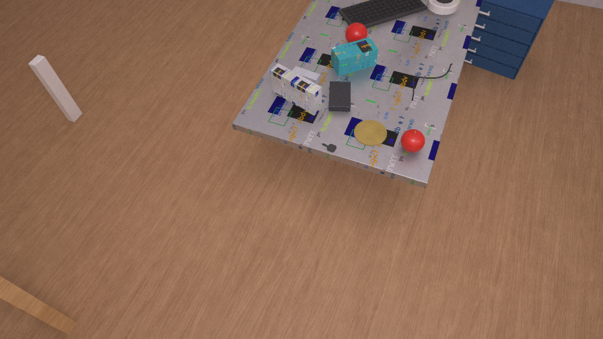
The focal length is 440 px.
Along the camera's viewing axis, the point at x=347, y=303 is 1.91 meters out.
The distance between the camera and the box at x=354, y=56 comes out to 1.39 meters.
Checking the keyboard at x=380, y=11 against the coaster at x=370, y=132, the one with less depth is the coaster.
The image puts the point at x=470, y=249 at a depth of 2.03 meters.
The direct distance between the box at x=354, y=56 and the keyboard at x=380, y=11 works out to 0.33 meters.
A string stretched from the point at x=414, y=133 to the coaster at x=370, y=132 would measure 0.14 meters.
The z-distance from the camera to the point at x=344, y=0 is 1.67 meters.
